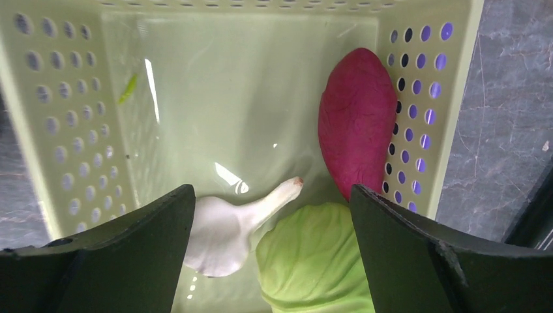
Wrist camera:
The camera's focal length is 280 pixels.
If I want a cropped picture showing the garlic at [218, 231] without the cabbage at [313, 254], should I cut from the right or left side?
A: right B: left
A
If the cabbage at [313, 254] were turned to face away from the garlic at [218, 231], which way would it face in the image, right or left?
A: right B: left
A
